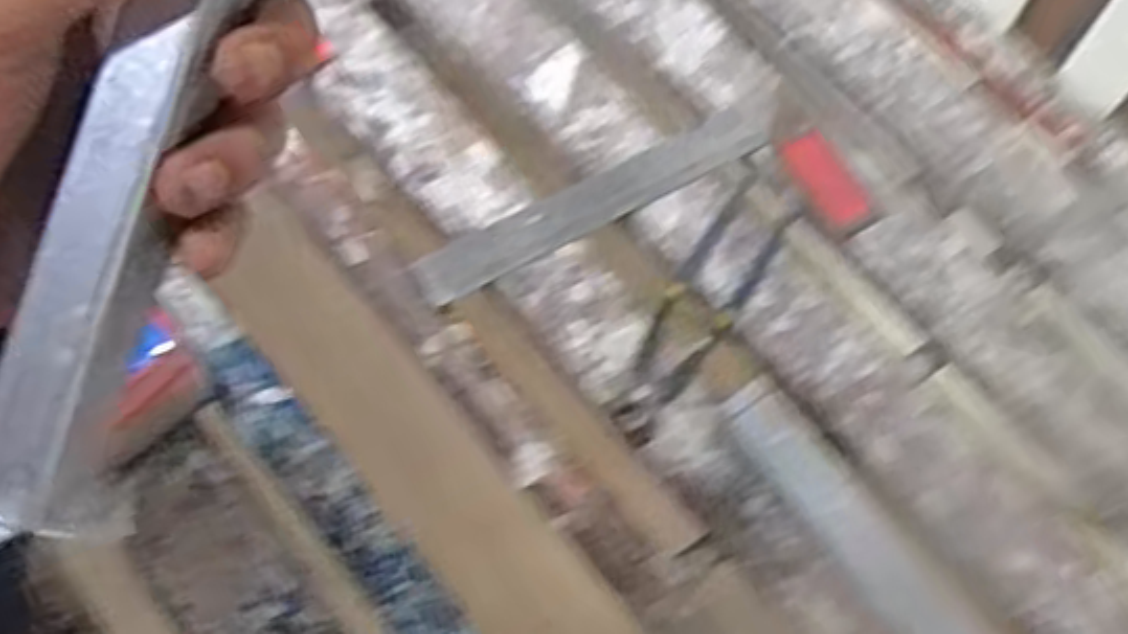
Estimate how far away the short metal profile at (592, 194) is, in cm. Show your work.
Edge pixels: (419, 287), (769, 114)
Physical span ≈ 26.7 cm
Span in pixels = √((769 - 419)² + (287 - 114)²) = 390 px
Focal length ≈ 1180 px
Depth = focal length · physical span / span in pixels = 1180 · 26.7 / 390 = 80.8 cm
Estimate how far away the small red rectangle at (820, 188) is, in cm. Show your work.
Edge pixels: (792, 137), (859, 229)
Physical span ≈ 8.0 cm
Span in pixels = √((859 - 792)² + (229 - 137)²) = 114 px
Depth = focal length · physical span / span in pixels = 1180 · 8.0 / 114 = 82.8 cm
